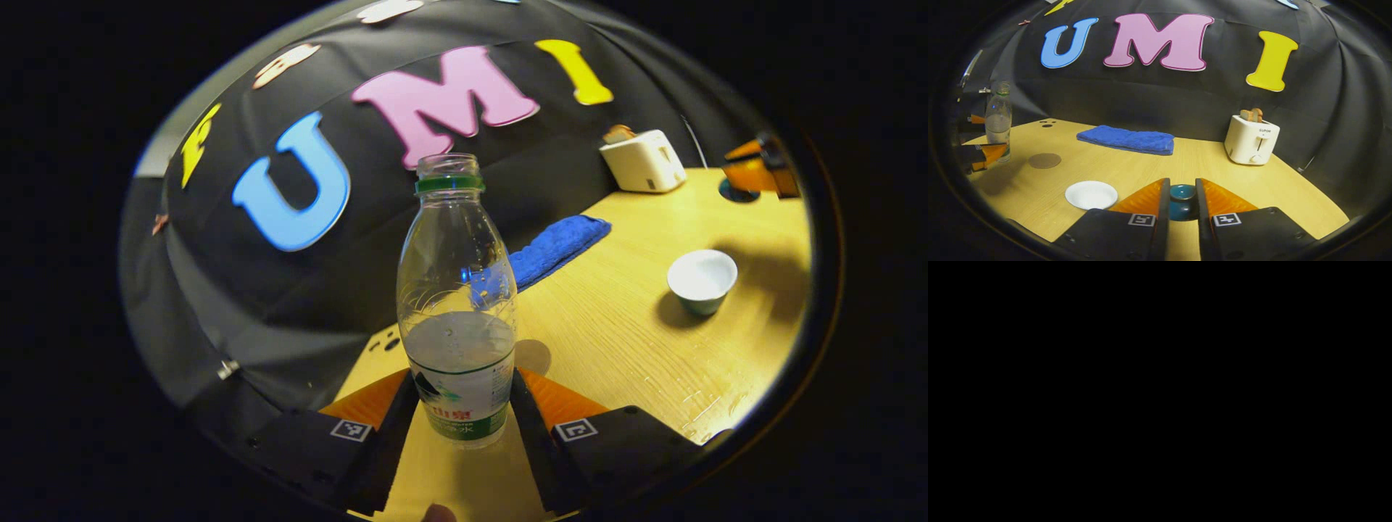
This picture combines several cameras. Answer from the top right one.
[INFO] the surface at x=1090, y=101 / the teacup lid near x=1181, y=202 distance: 60.9 cm.
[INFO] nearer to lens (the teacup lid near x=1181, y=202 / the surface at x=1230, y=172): The teacup lid near x=1181, y=202.
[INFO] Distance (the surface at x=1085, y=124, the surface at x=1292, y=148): 105.2 cm.
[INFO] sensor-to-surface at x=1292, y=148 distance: 49.9 cm.
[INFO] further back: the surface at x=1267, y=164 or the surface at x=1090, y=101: The surface at x=1090, y=101.
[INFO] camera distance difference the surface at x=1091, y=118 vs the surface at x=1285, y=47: 32.7 cm.
